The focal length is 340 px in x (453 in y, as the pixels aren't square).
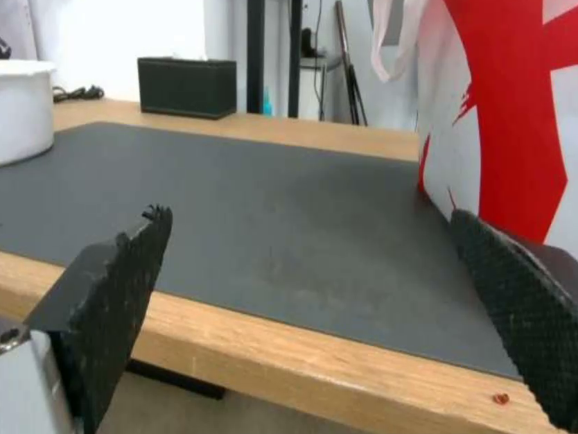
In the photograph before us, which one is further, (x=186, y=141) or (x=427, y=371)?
(x=186, y=141)

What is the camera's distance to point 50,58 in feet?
3.251

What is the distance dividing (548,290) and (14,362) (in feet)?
0.383

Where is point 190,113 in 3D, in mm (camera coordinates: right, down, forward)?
(-231, -183, 785)

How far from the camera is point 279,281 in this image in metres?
0.287

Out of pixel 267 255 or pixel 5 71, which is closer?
pixel 267 255

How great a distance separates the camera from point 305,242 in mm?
339

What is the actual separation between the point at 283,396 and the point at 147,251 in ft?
0.510

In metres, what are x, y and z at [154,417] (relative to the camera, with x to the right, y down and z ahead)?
(-0.456, 0.510, 1.130)

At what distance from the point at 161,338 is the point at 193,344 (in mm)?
26

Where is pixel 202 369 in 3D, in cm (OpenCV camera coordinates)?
(-6.2, 8.3, 24.2)

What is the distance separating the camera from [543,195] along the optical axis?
210 millimetres

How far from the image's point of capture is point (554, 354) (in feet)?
0.262

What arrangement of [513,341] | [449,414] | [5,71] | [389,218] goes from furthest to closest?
[5,71], [389,218], [449,414], [513,341]

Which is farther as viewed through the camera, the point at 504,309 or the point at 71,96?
the point at 71,96

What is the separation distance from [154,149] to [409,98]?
8.671 feet

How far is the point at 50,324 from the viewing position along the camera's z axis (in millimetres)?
70

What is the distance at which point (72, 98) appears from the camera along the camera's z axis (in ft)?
2.957

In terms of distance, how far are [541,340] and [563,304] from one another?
0.034 feet

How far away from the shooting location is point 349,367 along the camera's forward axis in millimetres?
225

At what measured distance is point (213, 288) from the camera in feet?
0.900

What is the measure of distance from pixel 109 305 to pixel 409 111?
302.3 cm

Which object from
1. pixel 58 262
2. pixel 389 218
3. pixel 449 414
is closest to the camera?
pixel 449 414
